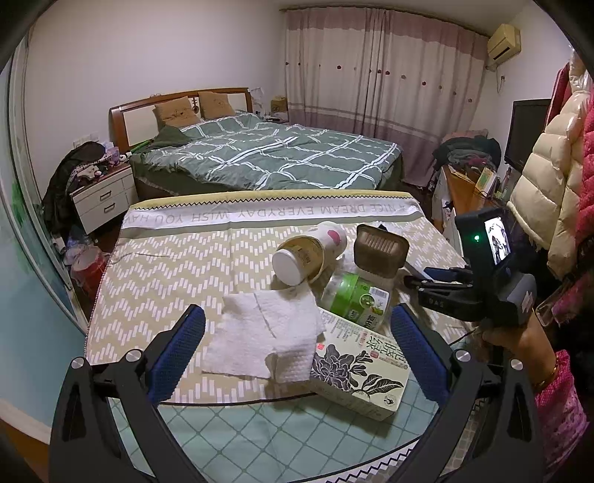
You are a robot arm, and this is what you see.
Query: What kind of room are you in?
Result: A bedroom
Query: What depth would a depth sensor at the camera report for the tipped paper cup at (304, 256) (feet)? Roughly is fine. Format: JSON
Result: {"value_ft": 1}
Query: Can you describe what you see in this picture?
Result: I see a cup, a brown container, a jar with a green label, a flower-printed box and a white cloth on a covered table, with a bed and curtains behind and someone's hand holding a black device on the right.
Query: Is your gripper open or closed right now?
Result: Open
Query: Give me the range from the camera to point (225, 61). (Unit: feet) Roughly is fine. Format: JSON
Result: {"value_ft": 7}
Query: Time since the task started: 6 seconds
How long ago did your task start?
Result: 6 seconds ago
